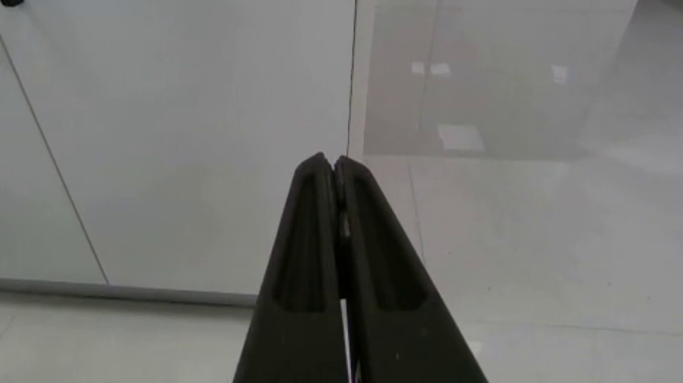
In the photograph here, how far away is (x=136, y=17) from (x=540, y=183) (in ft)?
3.086

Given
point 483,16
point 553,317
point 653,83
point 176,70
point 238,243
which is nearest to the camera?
point 176,70

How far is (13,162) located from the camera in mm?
589

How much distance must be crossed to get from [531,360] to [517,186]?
427 mm

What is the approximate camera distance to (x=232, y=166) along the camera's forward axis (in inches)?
22.92

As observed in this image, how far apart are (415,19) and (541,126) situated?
1.474ft

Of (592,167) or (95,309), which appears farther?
(592,167)

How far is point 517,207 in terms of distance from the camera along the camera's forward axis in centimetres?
105.6

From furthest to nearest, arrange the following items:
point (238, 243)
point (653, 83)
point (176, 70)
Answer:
point (653, 83) → point (238, 243) → point (176, 70)

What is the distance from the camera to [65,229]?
669 millimetres

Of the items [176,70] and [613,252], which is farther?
[613,252]

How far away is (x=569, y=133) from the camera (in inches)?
49.42

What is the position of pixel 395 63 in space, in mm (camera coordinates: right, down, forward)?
(127, -306, 1134)

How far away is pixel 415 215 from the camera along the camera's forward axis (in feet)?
3.375

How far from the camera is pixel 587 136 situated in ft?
4.058

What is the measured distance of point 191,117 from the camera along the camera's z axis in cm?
53.8

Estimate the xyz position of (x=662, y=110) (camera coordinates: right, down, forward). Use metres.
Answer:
(0.852, -0.217, 1.324)

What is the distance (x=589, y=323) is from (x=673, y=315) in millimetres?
155

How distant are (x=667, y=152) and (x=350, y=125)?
1020 millimetres

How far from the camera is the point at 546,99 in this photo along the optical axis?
119.9 cm

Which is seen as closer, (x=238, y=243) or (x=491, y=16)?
(x=238, y=243)

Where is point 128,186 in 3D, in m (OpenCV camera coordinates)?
(-0.289, -0.006, 0.610)

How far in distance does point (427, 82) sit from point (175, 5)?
809 millimetres
